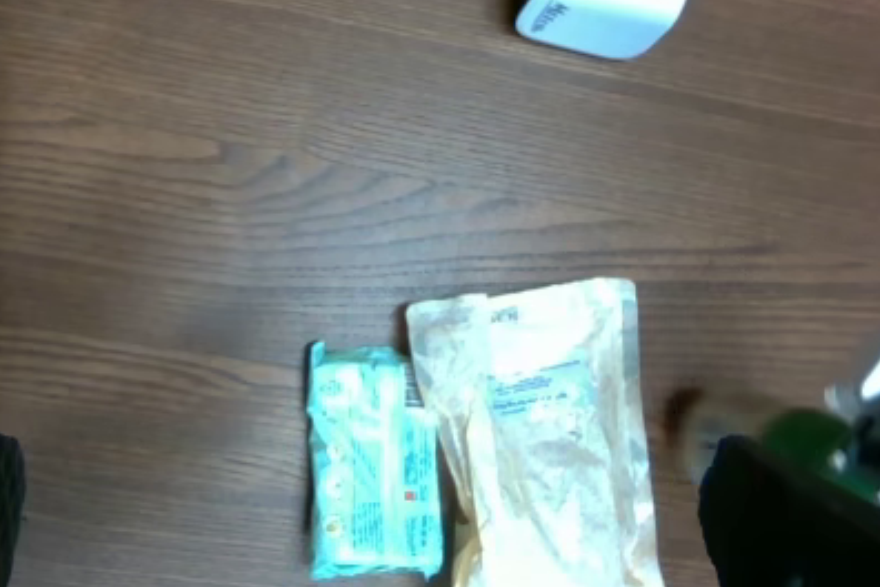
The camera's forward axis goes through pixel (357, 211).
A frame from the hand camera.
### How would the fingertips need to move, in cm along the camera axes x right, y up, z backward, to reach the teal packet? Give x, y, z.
(1.2, -13.7, -28.9)

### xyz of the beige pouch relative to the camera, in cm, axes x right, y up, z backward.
(10.0, -8.4, -42.3)

